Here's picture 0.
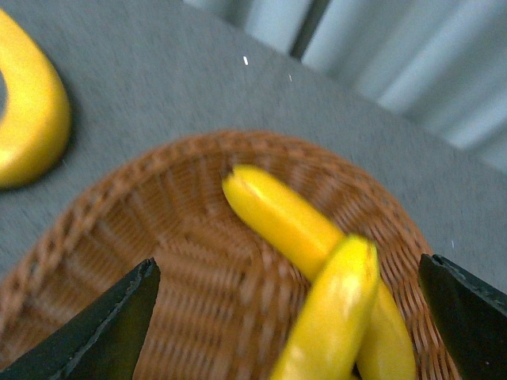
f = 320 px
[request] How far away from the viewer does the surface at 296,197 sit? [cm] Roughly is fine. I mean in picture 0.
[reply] 23
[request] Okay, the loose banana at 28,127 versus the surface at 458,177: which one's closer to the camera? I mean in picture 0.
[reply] loose banana at 28,127
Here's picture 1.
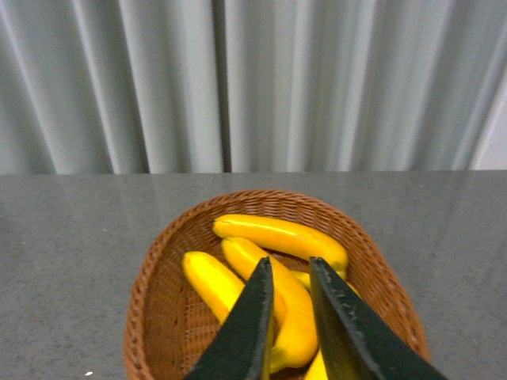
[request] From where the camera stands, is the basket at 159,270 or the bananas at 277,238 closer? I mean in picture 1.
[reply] basket
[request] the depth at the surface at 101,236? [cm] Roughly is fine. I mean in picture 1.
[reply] 47
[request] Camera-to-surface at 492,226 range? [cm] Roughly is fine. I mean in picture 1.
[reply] 50
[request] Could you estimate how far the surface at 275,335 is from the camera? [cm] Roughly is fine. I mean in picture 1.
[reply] 29
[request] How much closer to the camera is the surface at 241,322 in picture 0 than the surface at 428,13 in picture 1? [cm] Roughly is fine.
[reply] 31
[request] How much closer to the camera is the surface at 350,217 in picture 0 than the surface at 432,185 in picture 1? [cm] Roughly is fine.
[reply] 37
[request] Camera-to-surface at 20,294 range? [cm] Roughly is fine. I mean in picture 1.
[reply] 38
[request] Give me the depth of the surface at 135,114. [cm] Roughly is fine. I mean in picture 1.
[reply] 63
